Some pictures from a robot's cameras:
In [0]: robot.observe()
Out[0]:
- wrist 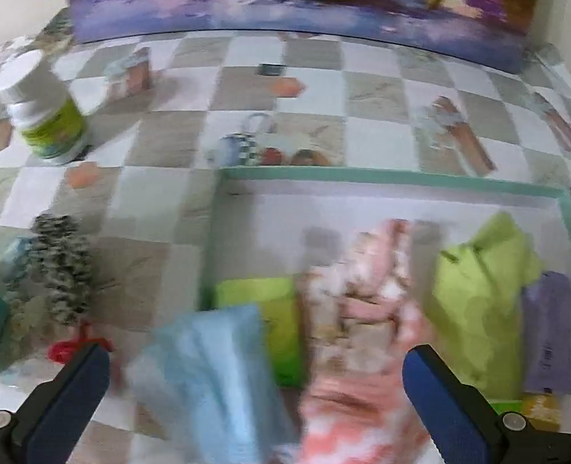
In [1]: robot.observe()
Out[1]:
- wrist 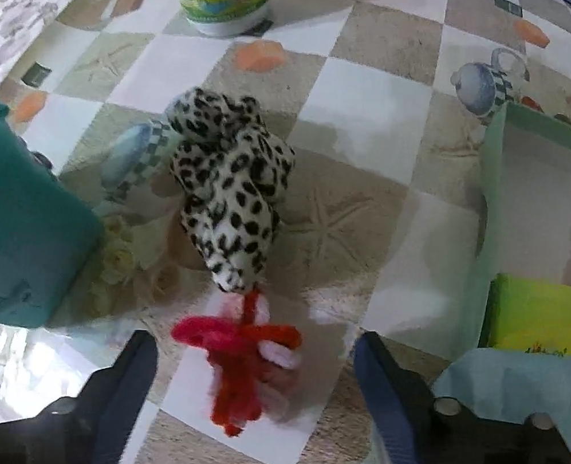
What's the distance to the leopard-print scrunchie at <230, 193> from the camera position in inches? ~3.9 inches
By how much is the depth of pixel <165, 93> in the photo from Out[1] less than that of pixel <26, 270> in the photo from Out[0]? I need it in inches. 1.6 inches
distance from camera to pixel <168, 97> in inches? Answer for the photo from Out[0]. ~12.4 inches
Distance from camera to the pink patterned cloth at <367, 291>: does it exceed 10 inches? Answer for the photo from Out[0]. no
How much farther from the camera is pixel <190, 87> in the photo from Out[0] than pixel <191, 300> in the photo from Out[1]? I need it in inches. 6.8 inches
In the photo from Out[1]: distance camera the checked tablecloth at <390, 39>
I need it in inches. ~7.4 inches
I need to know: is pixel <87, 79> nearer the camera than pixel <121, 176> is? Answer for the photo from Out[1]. no
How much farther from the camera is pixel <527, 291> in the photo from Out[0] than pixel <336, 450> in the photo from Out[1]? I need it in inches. 3.7 inches
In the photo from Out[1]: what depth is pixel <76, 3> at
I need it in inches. ~9.0 inches
